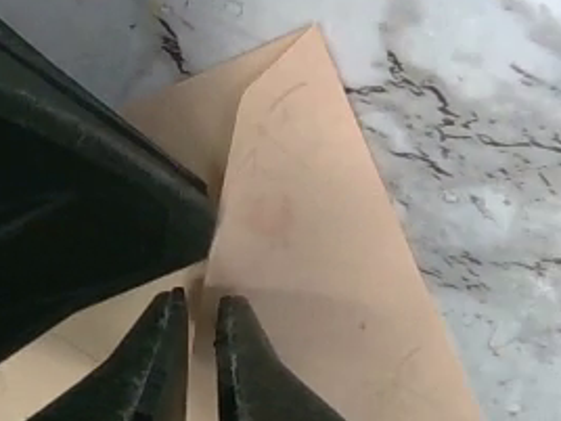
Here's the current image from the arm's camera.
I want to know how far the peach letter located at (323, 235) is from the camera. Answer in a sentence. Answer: It's roughly 15.1 centimeters from the lens.
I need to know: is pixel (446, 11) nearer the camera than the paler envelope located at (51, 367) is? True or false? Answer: true
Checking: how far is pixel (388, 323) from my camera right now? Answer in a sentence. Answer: It's about 15.5 centimeters away.
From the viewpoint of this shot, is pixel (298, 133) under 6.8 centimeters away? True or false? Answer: false
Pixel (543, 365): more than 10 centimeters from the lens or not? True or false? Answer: true
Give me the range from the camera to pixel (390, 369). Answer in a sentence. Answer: I'd estimate 15.8 centimeters.
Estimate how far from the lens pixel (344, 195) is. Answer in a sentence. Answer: It's 14.8 centimeters away.
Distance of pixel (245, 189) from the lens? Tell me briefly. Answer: 15.0 centimeters, roughly.
